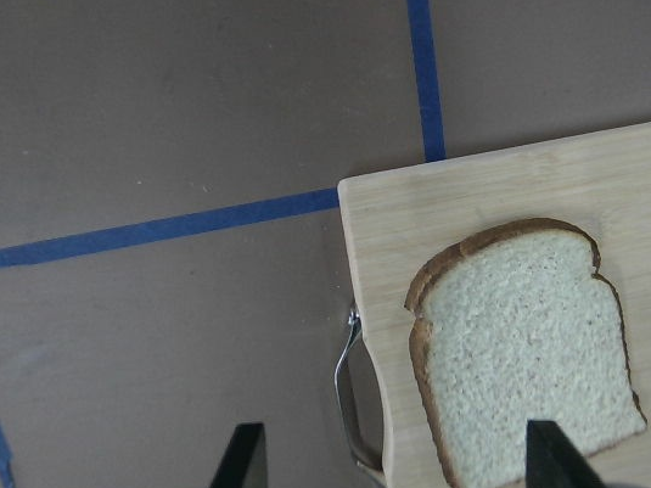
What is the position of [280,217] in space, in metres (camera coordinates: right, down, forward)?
(-0.021, -0.013, 0.266)

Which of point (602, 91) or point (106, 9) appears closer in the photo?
point (106, 9)

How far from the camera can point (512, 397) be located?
282mm

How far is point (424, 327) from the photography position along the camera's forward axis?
263mm

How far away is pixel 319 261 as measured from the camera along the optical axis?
0.274 meters

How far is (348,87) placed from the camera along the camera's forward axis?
0.828 feet

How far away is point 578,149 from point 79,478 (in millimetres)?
296

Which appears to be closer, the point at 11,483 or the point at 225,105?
the point at 225,105

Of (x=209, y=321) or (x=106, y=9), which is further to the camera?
(x=209, y=321)

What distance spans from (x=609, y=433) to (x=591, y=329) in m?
0.066

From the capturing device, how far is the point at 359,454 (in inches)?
12.05

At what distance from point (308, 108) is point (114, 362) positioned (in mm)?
153

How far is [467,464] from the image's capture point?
0.937 feet

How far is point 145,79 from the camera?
0.804ft

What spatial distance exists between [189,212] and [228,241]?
0.022m

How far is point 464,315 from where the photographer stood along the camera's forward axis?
0.264 m

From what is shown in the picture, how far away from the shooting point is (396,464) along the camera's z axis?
0.966 feet

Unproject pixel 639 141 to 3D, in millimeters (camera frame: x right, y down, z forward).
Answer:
(146, -48, 257)

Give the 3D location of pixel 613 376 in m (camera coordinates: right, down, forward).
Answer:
(0.147, 0.068, 0.283)

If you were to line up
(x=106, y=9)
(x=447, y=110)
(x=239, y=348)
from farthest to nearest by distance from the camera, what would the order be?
1. (x=239, y=348)
2. (x=447, y=110)
3. (x=106, y=9)

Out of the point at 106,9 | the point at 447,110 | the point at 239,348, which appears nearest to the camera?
the point at 106,9

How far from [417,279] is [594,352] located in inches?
3.99

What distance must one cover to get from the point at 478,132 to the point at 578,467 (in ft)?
0.576
